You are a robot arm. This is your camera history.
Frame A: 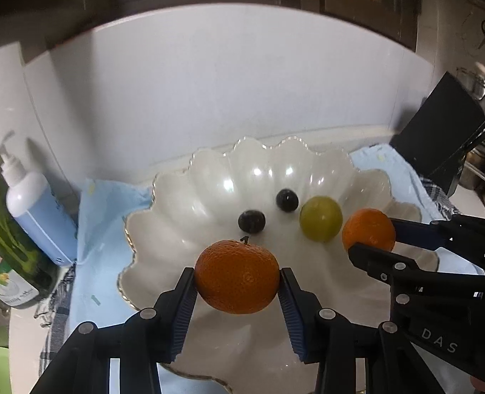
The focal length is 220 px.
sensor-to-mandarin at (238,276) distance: 9.8 cm
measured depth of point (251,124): 28.4 cm
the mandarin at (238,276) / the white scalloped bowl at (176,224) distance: 14.2 cm
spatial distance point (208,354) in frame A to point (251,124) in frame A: 26.6 cm
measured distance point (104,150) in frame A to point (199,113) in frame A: 12.4 cm
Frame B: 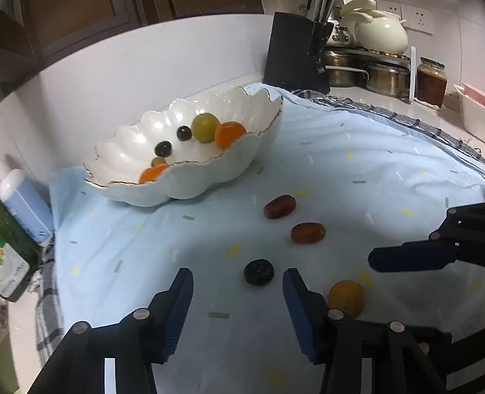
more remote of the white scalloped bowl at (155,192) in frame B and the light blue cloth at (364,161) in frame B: The light blue cloth
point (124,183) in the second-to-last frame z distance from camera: 24.4 cm
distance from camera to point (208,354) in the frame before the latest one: 12.0 cm
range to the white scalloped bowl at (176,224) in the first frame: 22.2 cm
